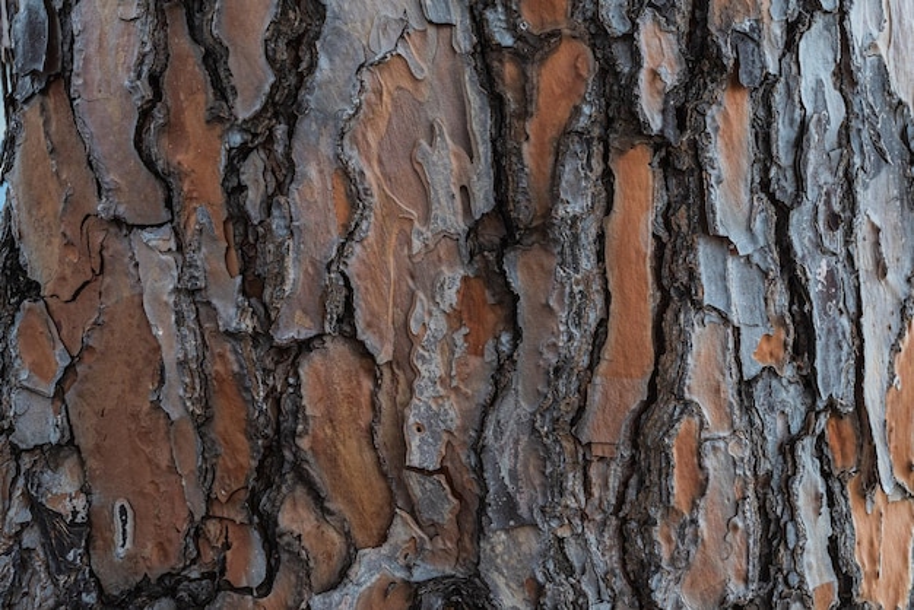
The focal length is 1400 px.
What is the longest dimension of the small hole in bark? Use a full sentence.
The estimated length of the small hole in bark is 28 mm.
What size is the dry bark fragment near (127, 437) along its longest edge? Use a full sentence.
Taking its longest dimension, the dry bark fragment near (127, 437) measures about 167 mm.
Tell me the width of the small hole in bark in the real world. Use a full sentence.
The physical width of the small hole in bark comes out to 8 mm.
Find the distance between the dry bark fragment near (127, 437) and the camera. Use a full sentence.
The dry bark fragment near (127, 437) has a depth from the camera of 661 mm.
